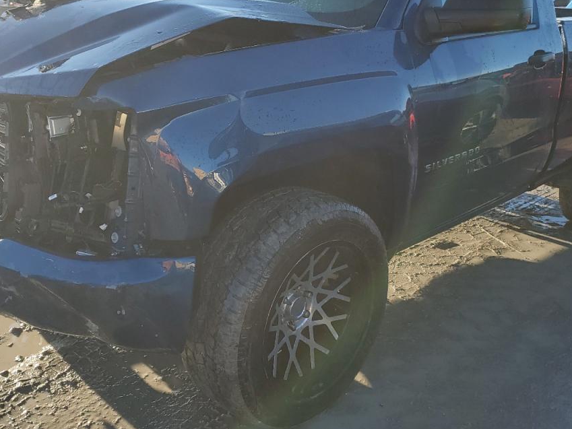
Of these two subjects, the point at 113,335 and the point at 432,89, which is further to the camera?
the point at 432,89

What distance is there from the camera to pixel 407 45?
269 centimetres

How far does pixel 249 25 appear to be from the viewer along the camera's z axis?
223 cm

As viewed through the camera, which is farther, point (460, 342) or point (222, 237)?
point (460, 342)

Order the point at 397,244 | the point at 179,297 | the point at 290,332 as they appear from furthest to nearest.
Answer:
1. the point at 397,244
2. the point at 290,332
3. the point at 179,297

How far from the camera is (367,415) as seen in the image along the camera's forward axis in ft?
8.89

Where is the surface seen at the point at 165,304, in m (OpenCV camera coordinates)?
(-0.38, 0.29, 2.06)

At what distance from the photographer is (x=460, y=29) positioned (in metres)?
2.84

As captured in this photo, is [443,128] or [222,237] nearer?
[222,237]

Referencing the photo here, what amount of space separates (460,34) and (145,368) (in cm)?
205

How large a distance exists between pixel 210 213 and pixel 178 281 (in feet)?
0.80

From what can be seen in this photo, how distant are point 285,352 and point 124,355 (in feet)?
2.83

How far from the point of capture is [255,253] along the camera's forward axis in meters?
2.18

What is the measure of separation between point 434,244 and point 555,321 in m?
1.15

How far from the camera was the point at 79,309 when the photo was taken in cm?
206

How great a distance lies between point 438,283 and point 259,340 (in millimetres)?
2027

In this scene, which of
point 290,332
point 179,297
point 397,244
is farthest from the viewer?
point 397,244

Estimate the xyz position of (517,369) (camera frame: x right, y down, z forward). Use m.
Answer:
(1.08, 0.73, 3.13)

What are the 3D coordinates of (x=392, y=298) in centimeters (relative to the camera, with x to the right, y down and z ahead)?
(61, 48, 377)

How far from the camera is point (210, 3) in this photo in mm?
2515

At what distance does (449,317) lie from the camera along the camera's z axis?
11.8 feet

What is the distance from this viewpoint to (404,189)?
2774 millimetres

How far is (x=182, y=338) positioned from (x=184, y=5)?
1159 mm
